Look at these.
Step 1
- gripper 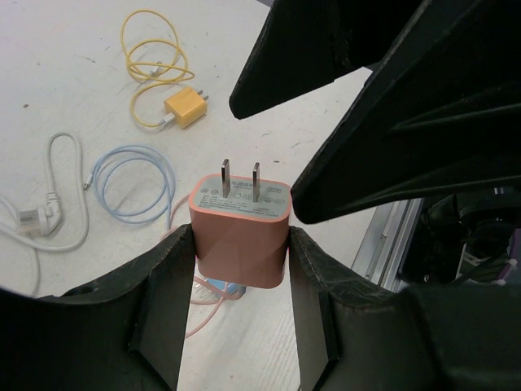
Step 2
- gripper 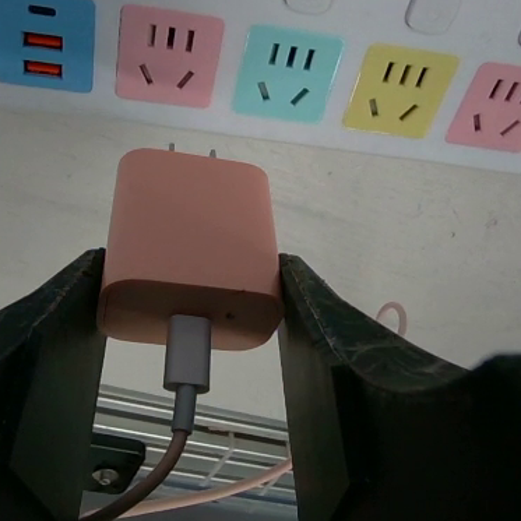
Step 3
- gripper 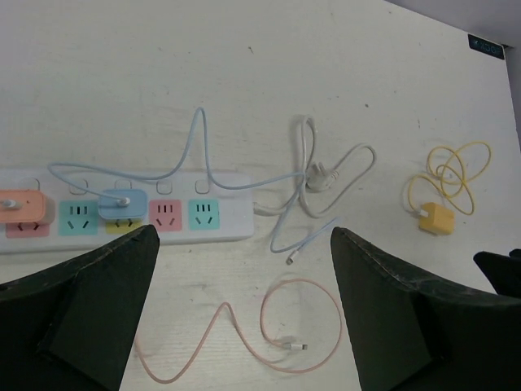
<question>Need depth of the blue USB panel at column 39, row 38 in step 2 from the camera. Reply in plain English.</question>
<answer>Maybe 18.1 cm.</answer>
